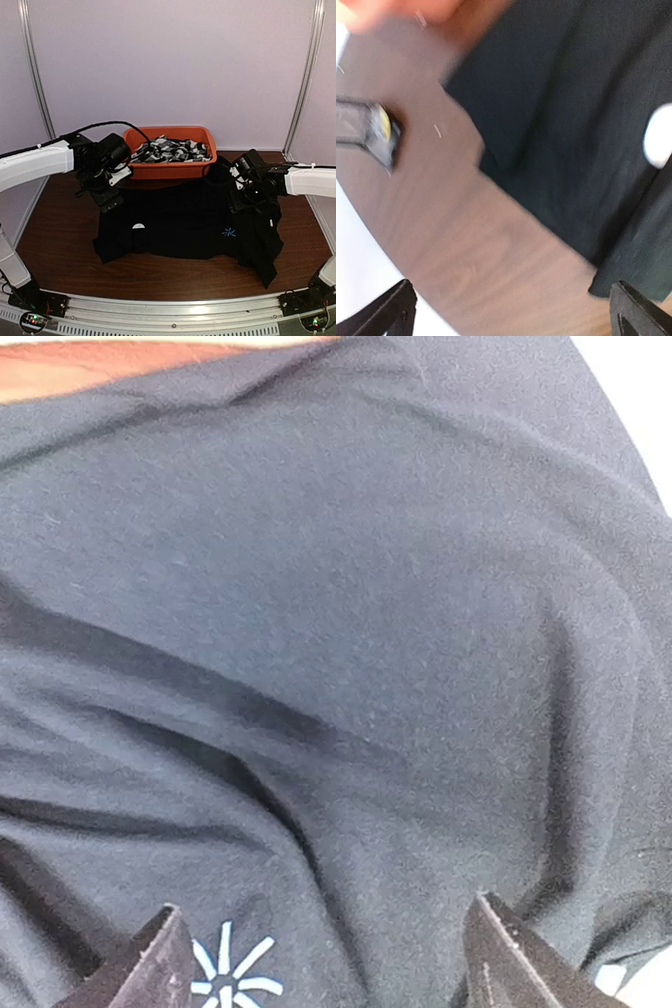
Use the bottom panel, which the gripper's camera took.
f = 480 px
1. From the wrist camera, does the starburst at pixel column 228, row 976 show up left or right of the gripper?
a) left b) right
a) left
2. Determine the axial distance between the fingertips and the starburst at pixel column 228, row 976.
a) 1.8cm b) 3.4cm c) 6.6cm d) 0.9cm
b) 3.4cm
